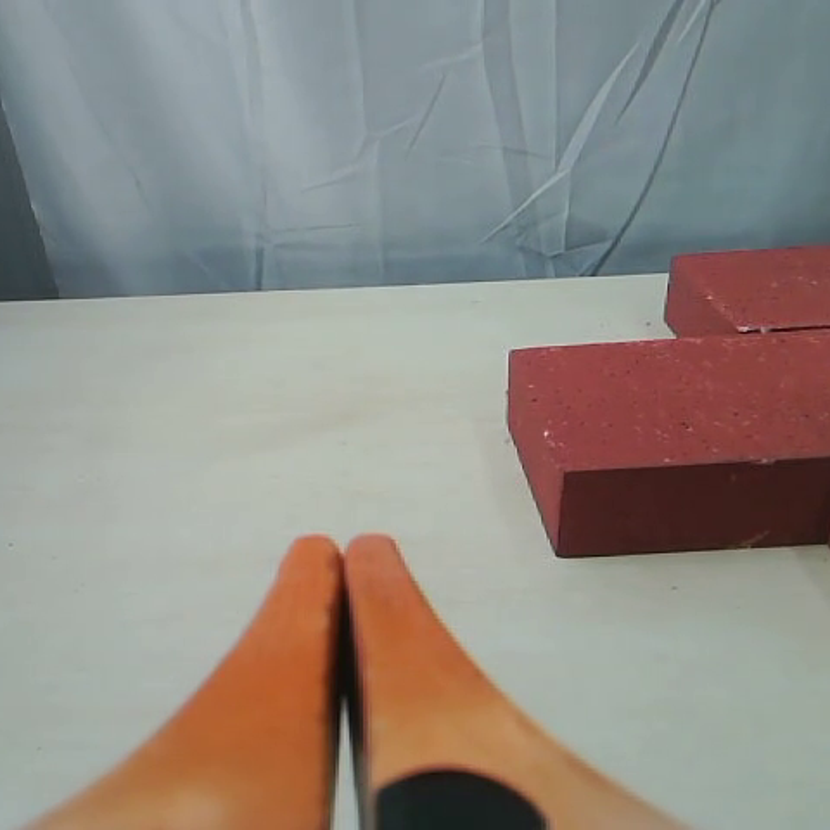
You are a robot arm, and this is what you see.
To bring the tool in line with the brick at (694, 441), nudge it right.
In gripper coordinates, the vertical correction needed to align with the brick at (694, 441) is 9.3 cm down.
